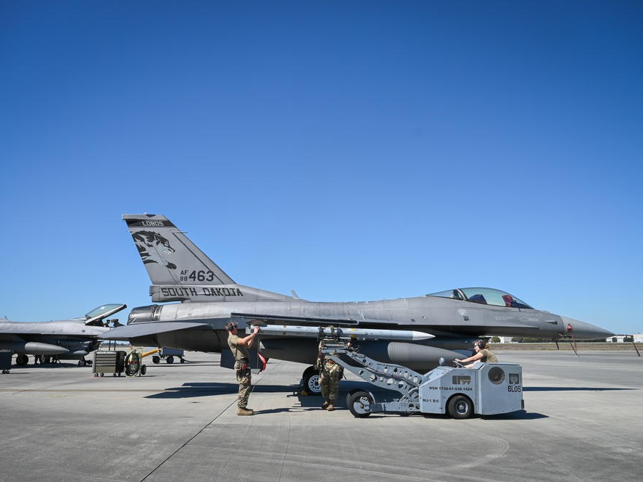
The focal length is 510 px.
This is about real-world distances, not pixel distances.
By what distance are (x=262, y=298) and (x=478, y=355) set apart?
22.2 ft

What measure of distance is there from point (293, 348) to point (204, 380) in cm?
638

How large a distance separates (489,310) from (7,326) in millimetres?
24455

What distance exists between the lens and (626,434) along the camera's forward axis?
25.8 feet

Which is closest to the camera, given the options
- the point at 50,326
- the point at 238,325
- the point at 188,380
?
the point at 238,325

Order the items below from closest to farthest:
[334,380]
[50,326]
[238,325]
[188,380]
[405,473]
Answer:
[405,473], [334,380], [238,325], [188,380], [50,326]

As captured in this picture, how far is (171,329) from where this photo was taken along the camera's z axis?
499 inches

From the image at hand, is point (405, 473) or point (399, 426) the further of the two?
point (399, 426)

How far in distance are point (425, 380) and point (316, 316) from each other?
179 inches

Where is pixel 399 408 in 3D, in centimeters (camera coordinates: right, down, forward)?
(147, 314, 950)

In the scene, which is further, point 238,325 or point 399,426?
point 238,325

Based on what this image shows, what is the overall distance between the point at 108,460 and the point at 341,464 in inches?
107

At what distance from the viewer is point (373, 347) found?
12.3 m

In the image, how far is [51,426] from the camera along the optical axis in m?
8.32

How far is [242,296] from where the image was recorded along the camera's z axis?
1461cm

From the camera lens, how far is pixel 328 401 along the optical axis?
10599 millimetres

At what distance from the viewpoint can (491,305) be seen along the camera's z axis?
46.8ft

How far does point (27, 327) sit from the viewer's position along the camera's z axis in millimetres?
26667

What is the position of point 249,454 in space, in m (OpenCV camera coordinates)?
(-0.90, 2.69, 6.43)

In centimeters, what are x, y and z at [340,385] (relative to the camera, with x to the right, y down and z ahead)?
(63, 482, 1696)

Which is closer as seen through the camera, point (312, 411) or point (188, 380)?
point (312, 411)

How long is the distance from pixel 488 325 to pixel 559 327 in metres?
2.34

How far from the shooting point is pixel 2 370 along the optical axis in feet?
70.8
